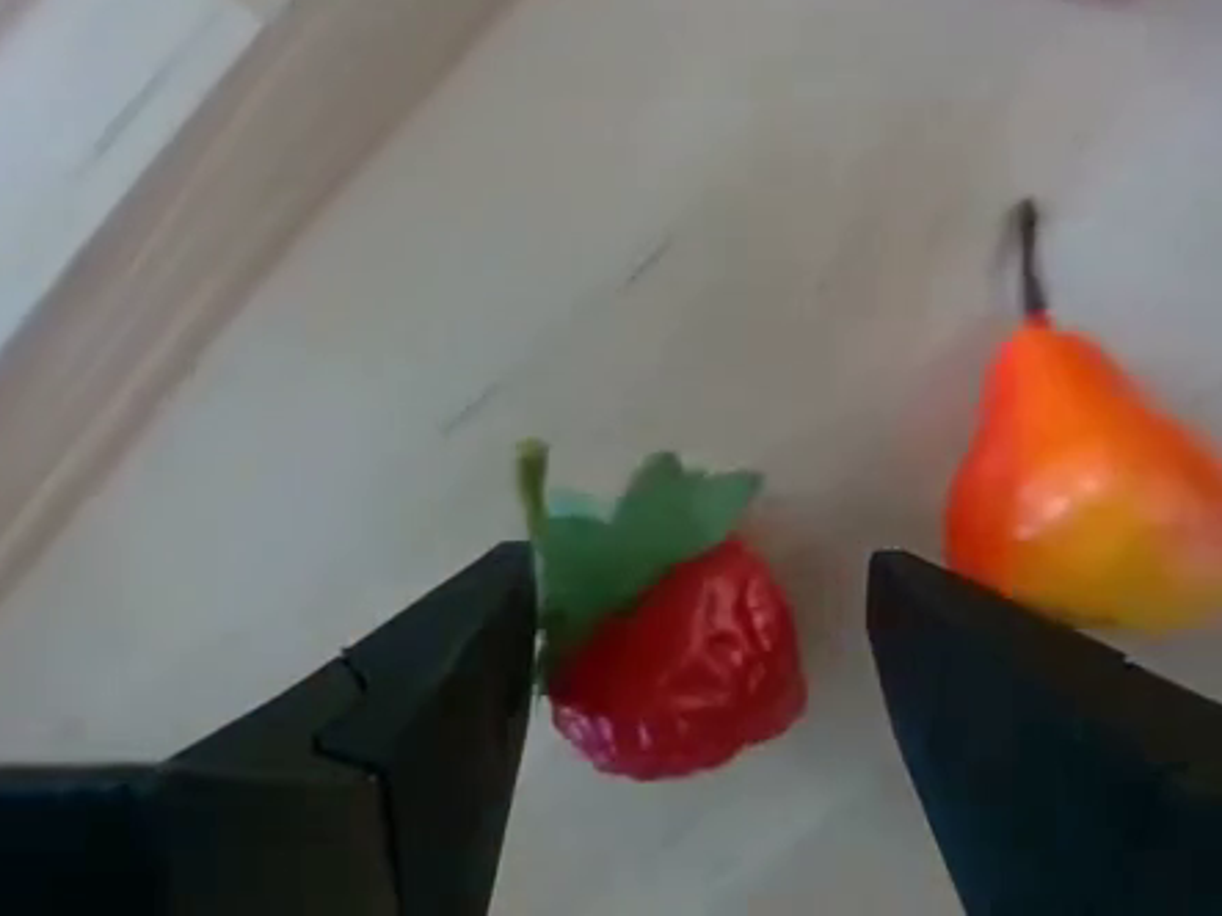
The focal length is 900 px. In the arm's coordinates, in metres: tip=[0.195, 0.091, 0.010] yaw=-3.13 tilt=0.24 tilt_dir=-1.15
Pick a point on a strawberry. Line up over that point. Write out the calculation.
Strawberry: pixel (674, 680)
Spot straight below the gripper: (705, 583)
Error right in the image ≈ -0.003 m
Error up in the image ≈ -0.007 m
Image right, in the arm's axes = (cos(yaw), sin(yaw)) = (cos(-3.13), sin(-3.13)) = (-1.000, -0.012)
Image up, in the arm's axes = (-sin(yaw), cos(yaw)) = (0.012, -1.000)
Move = error right · image right + error up · image up = -0.003 · (-1.000, -0.012) + (-0.007) · (0.012, -1.000) = (0.003, 0.007) m
Goal = tip + move = (0.195, 0.091) + (0.003, 0.007) = (0.198, 0.098) m
Length of the move = √(0.003² + 0.007²) = 0.008 m
Lined up before the move (within 0.02 m)? 0.008 < 0.02, so yes
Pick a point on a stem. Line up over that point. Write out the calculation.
Stem: pixel (1035, 299)
Spot straight below the gripper: (705, 583)
Error right in the image ≈ 0.040 m
Error up in the image ≈ 0.035 m
Image right, in the arm's axes = (cos(yaw), sin(yaw)) = (cos(-3.13), sin(-3.13)) = (-1.000, -0.012)
Image up, in the arm's axes = (-sin(yaw), cos(yaw)) = (0.012, -1.000)
Move = error right · image right + error up · image up = 0.040 · (-1.000, -0.012) + 0.035 · (0.012, -1.000) = (-0.040, -0.035) m
Goal = tip + move = (0.195, 0.091) + (-0.040, -0.035) = (0.155, 0.056) m
Length of the move = √((-0.040)² + (-0.035)²) = 0.053 m
Lined up before the move (within 0.02 m)? 0.053 ≥ 0.02, so no
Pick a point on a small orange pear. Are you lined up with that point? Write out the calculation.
Small orange pear: pixel (1096, 503)
Spot straight below the gripper: (705, 583)
Error right in the image ≈ 0.039 m
Error up in the image ≈ 0.014 m
Image right, in the arm's axes = (cos(yaw), sin(yaw)) = (cos(-3.13), sin(-3.13)) = (-1.000, -0.012)
Image up, in the arm's axes = (-sin(yaw), cos(yaw)) = (0.012, -1.000)
Move = error right · image right + error up · image up = 0.039 · (-1.000, -0.012) + 0.014 · (0.012, -1.000) = (-0.039, -0.014) m
Goal = tip + move = (0.195, 0.091) + (-0.039, -0.014) = (0.156, 0.077) m
Length of the move = √((-0.039)² + (-0.014)²) = 0.041 m
Lined up (within 0.02 m)? 0.041 ≥ 0.02, so no
